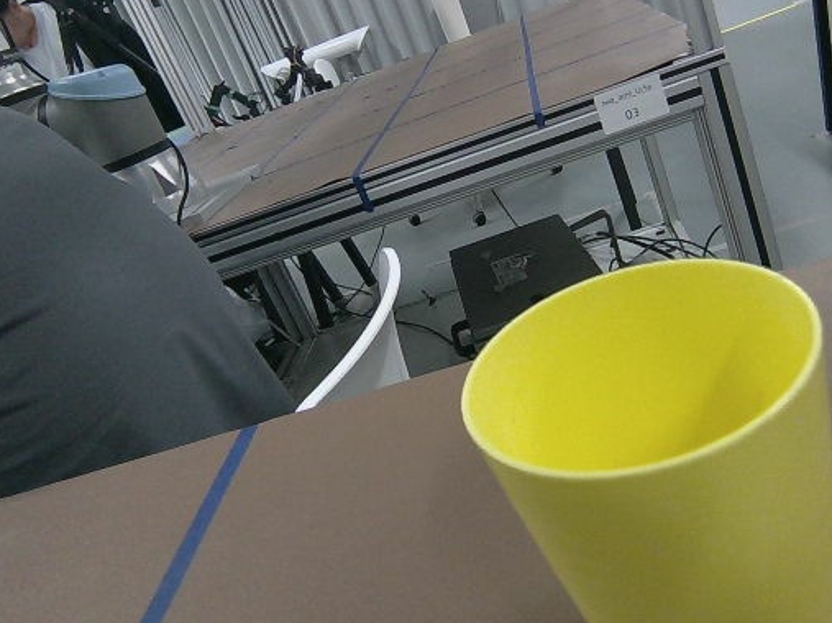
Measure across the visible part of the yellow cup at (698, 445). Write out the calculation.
Real span ≈ 6.8 cm
Opposite edges: (488, 461), (831, 436)
Apparent span = sqrt((831 - 488)^2 + (461 - 436)^2) = 344 px
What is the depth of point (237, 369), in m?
0.78
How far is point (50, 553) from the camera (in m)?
0.35
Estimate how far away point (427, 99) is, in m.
1.36
